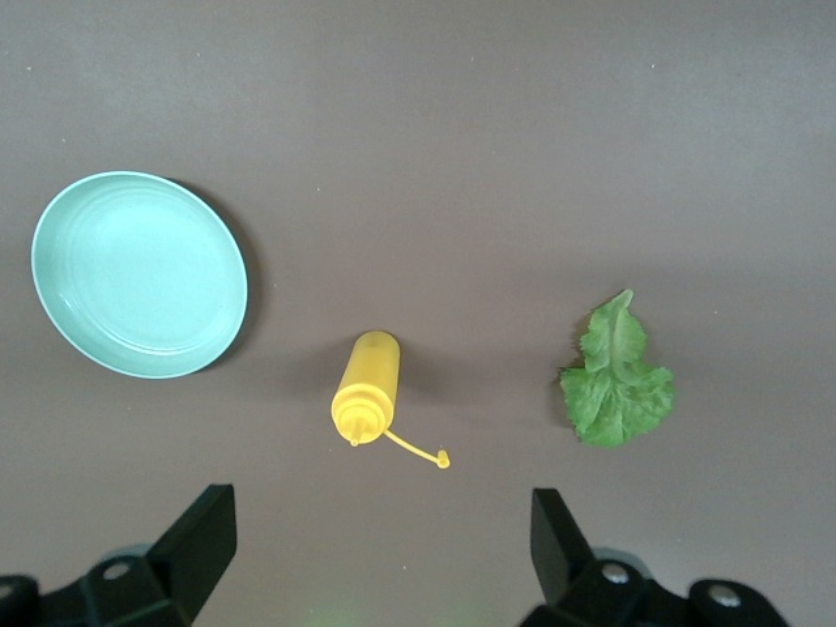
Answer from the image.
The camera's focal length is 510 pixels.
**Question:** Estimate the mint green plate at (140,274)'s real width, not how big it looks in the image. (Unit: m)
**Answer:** I'd estimate 0.199m.

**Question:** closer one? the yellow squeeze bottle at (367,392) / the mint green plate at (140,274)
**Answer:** The yellow squeeze bottle, it seems.

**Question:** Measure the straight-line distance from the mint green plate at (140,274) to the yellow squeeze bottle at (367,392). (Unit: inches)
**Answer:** It comes to 10.7in.

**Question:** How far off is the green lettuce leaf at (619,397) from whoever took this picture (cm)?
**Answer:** I'd estimate 52.5cm.

